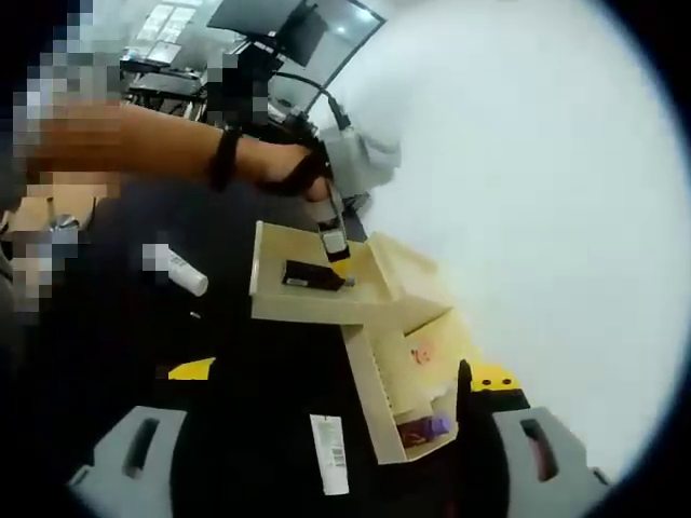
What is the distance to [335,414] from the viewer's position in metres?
0.255

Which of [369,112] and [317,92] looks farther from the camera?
[317,92]

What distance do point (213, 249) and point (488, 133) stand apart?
2.210 feet

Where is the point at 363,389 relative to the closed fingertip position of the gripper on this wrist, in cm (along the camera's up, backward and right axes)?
(-13.8, -17.0, 1.9)

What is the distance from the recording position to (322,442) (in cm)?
20.6

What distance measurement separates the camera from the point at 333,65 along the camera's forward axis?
5.947 ft

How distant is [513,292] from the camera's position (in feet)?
1.099

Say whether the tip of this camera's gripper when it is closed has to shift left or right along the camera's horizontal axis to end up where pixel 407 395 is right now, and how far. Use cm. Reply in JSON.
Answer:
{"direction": "right", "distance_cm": 8.7}

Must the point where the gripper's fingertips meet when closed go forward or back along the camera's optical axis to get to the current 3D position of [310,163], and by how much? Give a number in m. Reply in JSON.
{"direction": "forward", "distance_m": 0.056}

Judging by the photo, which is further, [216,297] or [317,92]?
[317,92]

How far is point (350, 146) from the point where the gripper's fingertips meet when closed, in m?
0.162

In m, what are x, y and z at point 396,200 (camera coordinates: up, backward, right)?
(0.179, -0.679, 0.166)

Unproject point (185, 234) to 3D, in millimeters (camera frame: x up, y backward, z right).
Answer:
(38, -305, -254)

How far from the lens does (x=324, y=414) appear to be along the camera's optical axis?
0.247 meters

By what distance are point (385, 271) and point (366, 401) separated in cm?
19.8

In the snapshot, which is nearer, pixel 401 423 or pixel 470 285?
pixel 401 423

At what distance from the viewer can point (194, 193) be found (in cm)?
37.8

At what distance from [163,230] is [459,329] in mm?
510

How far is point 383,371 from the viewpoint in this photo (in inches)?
13.36

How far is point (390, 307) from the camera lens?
30.8 cm

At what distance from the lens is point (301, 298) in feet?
0.828

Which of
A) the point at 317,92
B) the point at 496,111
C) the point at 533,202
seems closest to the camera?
the point at 533,202

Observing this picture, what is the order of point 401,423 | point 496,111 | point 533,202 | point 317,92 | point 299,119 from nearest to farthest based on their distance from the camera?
point 401,423, point 533,202, point 496,111, point 299,119, point 317,92

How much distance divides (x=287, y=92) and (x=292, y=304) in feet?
8.436

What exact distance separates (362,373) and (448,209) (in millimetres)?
421

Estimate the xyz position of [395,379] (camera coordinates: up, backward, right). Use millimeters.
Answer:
(-192, -319, 84)

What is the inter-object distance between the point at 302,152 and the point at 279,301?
6.27 inches
